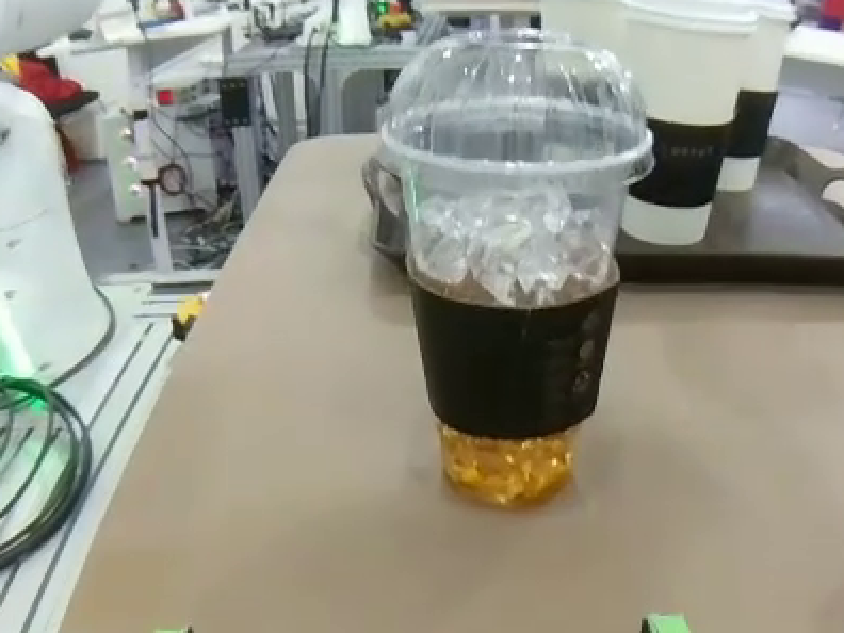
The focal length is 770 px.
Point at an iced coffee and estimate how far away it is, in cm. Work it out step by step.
Location: (512, 297)
Endpoints: (405, 243), (617, 290)
Span in the image = √((617 − 405)² + (290 − 243)²) = 217 px
Real span ≈ 7.4 cm
Distance = focal length × real span ÷ span in the image = 770 × 7.4 ÷ 217 = 26.3 cm
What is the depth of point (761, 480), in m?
0.327
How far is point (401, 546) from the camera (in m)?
0.291
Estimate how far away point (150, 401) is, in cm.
60.4
